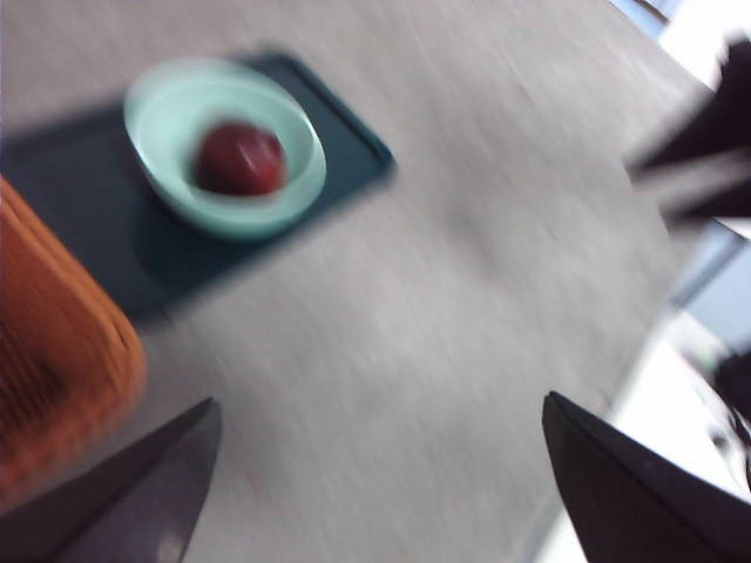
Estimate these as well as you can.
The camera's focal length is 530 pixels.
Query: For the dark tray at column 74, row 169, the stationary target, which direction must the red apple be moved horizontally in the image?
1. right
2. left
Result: 2.
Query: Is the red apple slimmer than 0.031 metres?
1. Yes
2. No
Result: 2.
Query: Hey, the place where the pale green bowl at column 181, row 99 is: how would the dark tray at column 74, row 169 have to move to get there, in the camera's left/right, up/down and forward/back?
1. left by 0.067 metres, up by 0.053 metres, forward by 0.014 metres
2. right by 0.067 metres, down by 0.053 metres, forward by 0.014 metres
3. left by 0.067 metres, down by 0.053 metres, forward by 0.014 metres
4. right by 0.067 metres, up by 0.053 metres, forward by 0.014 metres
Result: 4.
